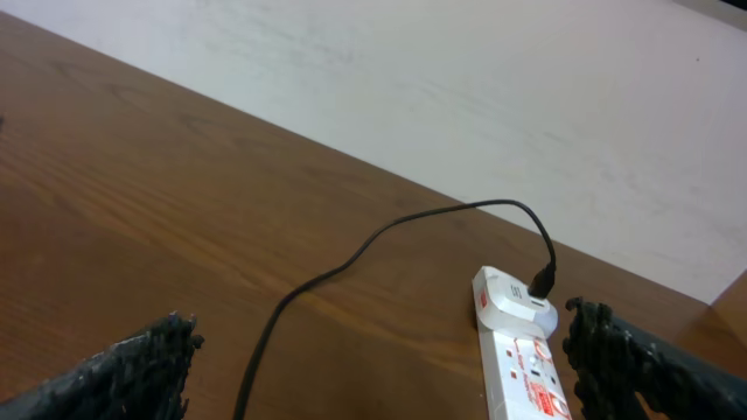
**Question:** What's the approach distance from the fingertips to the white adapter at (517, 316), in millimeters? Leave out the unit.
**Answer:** 192

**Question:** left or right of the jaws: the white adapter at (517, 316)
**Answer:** right

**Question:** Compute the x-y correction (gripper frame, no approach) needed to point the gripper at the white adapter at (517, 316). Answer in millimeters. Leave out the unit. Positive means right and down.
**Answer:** (129, 154)

